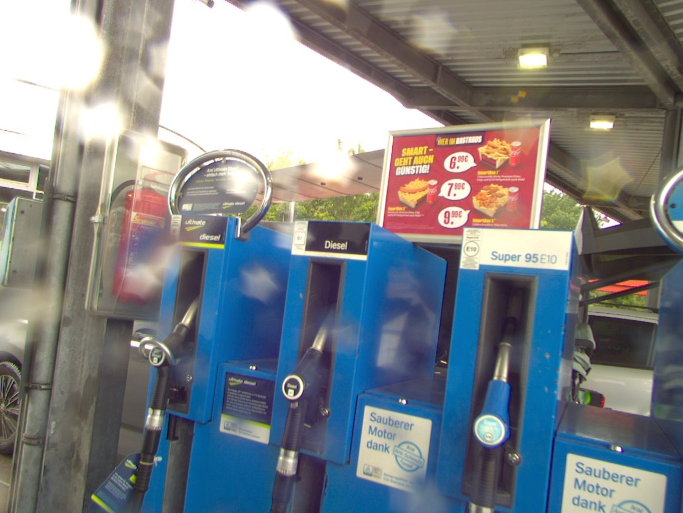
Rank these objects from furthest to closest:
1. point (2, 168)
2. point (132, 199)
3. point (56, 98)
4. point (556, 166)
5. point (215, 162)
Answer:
point (2, 168), point (56, 98), point (132, 199), point (215, 162), point (556, 166)

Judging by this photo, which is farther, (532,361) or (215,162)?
(532,361)

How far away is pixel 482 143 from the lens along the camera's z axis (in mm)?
1317

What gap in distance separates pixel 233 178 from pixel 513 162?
28.3 inches

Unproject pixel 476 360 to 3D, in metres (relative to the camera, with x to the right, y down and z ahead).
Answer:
(0.59, 0.44, 2.32)

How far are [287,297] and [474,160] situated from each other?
0.65 metres

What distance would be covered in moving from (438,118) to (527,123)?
255 millimetres

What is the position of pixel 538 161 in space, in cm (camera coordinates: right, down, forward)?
(44, -20, 124)

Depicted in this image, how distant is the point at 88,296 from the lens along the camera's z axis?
1.90m

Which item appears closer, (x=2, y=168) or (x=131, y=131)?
(x=131, y=131)

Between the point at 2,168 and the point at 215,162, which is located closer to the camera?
the point at 215,162

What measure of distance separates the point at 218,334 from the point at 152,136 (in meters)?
1.28

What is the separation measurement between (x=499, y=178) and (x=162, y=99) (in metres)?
1.27

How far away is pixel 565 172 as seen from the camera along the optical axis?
1.36 m

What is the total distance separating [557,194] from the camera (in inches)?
53.4

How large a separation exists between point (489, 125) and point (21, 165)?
47.6 feet

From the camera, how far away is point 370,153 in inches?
51.7

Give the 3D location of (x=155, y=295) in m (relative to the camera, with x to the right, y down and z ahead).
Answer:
(-0.68, 0.14, 1.85)

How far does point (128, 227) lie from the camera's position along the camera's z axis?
66.4 inches

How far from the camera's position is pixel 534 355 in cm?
208

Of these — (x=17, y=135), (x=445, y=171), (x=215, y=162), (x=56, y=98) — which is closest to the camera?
(x=445, y=171)

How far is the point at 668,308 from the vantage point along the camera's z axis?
4.49 ft

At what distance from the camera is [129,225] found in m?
1.82
